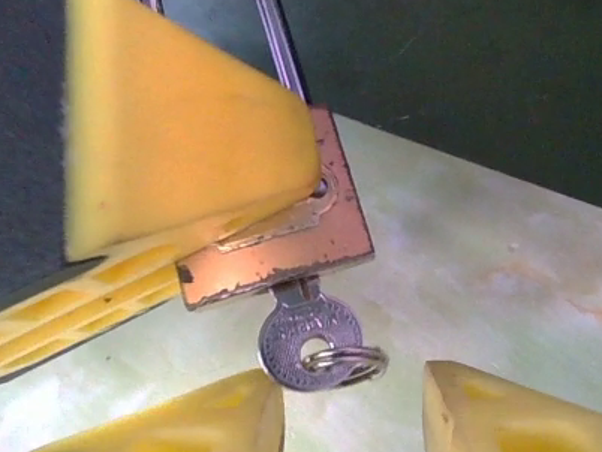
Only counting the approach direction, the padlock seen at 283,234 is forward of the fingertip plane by 0.5 cm.
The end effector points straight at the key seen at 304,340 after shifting 0.8 cm left and 0.9 cm up.
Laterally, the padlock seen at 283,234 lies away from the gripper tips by 1.0 cm left.
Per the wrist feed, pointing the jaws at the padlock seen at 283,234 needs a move up.
